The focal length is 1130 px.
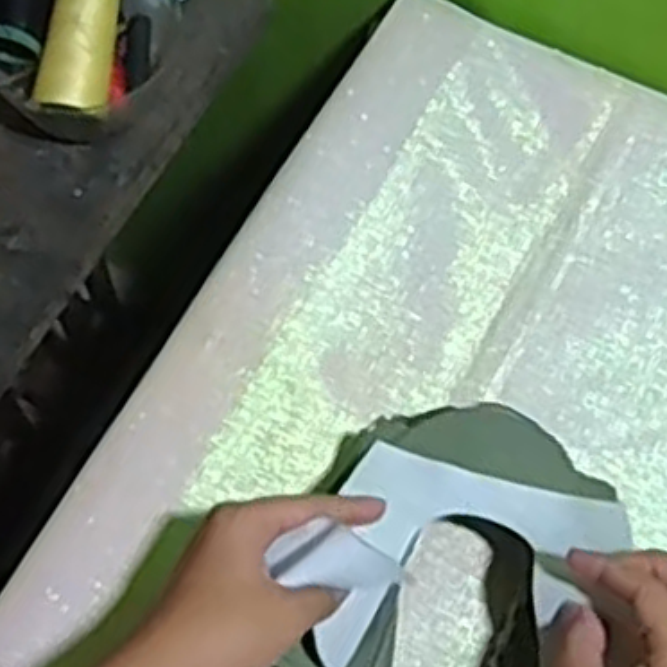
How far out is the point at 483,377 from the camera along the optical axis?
24.97 inches

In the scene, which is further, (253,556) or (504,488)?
(504,488)

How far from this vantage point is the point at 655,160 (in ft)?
2.247

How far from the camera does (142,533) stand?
57.7 cm

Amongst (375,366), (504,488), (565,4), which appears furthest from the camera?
(565,4)

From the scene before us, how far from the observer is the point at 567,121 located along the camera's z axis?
692mm

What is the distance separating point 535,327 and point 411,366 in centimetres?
7.4

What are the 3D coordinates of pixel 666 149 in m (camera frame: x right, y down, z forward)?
(0.199, -0.111, 0.688)

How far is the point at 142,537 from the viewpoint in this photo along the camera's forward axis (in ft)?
1.890

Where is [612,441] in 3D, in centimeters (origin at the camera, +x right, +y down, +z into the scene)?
(14.9, 5.8, 62.2)

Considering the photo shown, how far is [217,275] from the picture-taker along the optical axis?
644 millimetres

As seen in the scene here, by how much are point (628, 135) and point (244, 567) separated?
1.218 ft

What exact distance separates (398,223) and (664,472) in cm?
19.8

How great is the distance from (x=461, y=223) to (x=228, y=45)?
197 mm

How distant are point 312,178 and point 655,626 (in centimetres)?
32.6

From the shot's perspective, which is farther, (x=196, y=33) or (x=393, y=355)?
(x=196, y=33)

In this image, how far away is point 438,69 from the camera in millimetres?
704

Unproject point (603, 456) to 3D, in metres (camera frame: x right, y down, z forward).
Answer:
(0.143, 0.065, 0.619)

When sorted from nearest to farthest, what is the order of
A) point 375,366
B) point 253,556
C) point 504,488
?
point 253,556 → point 504,488 → point 375,366

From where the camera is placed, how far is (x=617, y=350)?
0.642m

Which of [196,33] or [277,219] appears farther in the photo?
[196,33]

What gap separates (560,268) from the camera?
658mm
